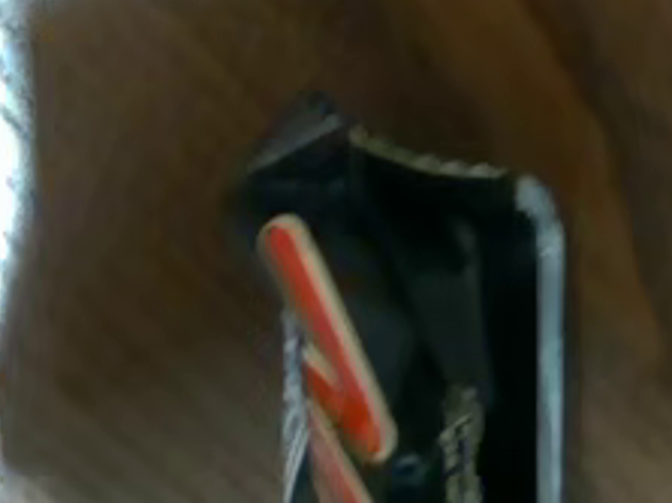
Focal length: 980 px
Query: Quick one: depth of pixel (492, 25)?
Result: About 3.5 in.
Query: If you stretched a string from pixel (643, 302) straight to pixel (580, 423), how long would it be?
Result: About 0.6 in.
Query: Distance from camera: which is greater, pixel (580, 423) or pixel (378, 287)?
Result: Pixel (580, 423).
